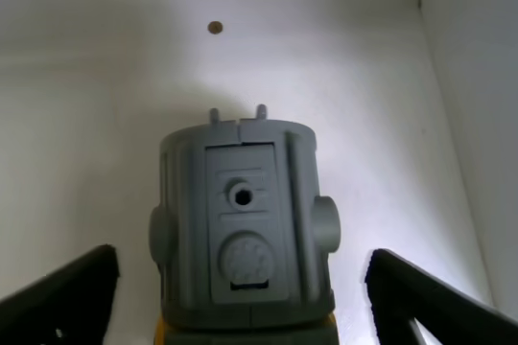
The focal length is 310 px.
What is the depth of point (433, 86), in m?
0.147
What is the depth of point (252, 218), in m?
0.083
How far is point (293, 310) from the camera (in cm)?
7.9
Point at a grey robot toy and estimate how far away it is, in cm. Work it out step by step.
Location: (240, 239)
Edge pixels: (151, 224), (339, 224)
Apparent size = 339 - 151 = 188 px
True size ≈ 5.3 cm
Depth = focal length × true size / apparent size = 310 × 5.3 / 188 = 8.7 cm
